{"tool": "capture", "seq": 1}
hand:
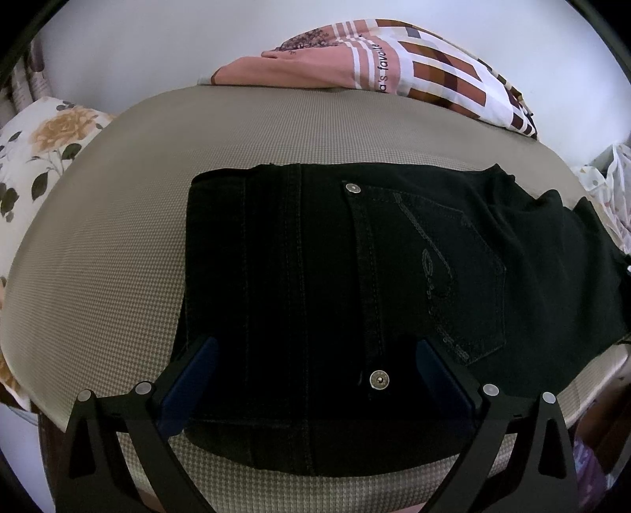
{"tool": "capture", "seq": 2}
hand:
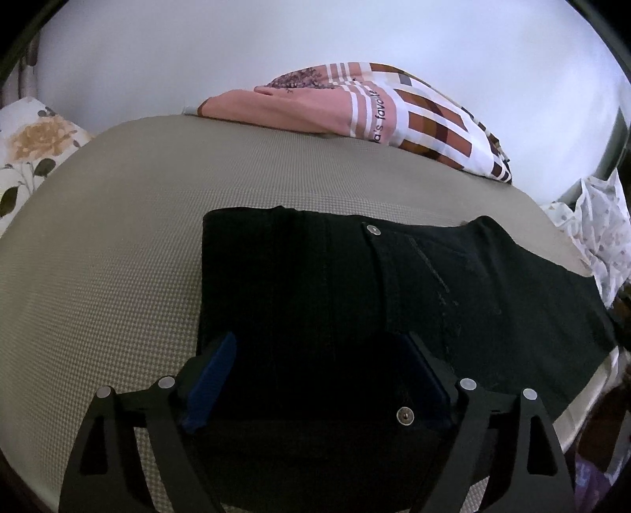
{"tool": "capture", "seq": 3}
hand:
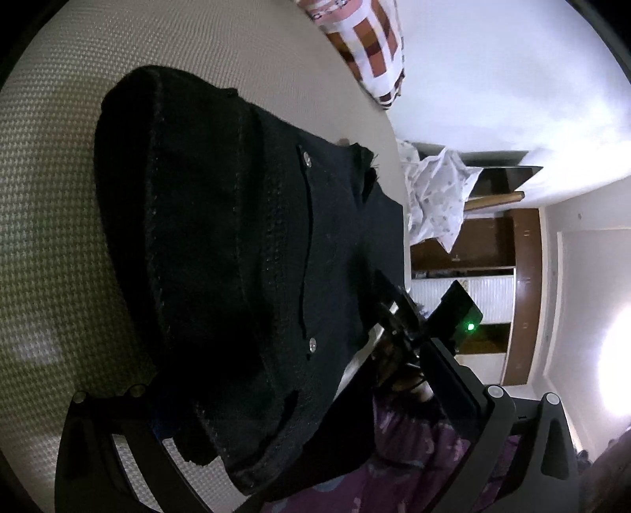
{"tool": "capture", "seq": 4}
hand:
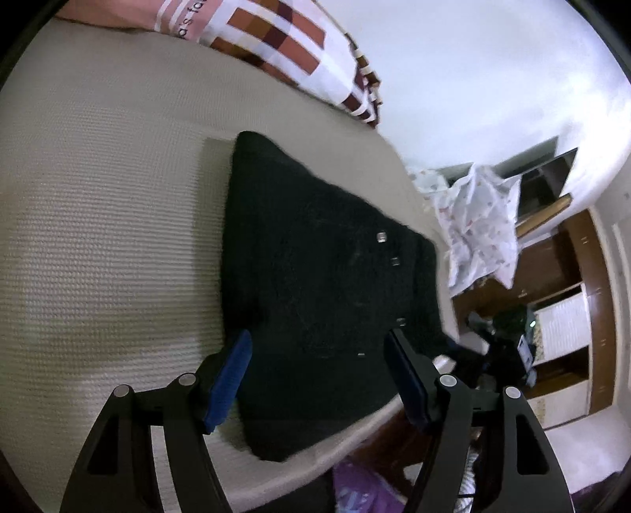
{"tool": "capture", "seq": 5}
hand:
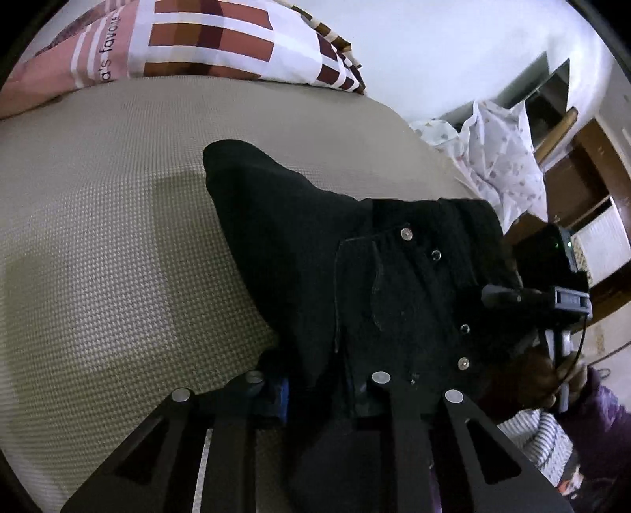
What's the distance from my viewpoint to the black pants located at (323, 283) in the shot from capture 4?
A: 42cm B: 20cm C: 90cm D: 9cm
B
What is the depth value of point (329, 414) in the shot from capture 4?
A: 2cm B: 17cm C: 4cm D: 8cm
B
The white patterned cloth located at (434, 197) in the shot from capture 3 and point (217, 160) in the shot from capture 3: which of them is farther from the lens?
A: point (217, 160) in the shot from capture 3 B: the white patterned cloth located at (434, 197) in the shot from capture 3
B
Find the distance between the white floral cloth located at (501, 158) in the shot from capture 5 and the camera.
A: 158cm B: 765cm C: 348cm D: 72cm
D
